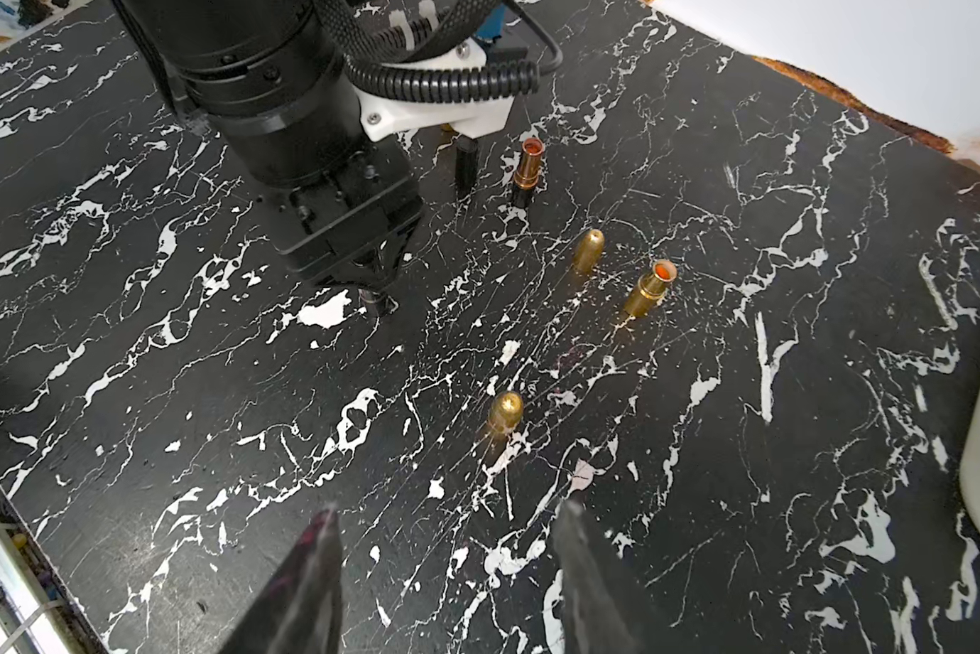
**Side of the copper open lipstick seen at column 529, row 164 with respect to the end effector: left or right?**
Right.

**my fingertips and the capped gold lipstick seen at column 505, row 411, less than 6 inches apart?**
No.

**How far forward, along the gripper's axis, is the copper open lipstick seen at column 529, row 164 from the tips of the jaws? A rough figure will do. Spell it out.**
Twelve inches.

